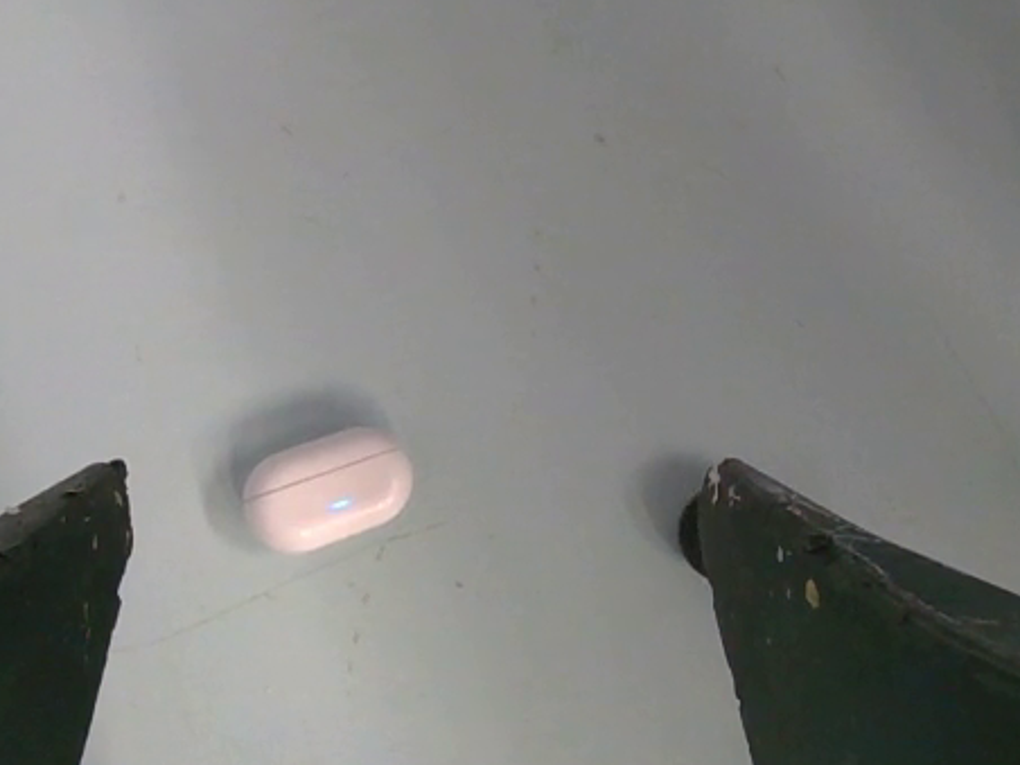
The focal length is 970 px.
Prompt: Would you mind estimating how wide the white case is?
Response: 4cm

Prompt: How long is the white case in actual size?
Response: 7cm

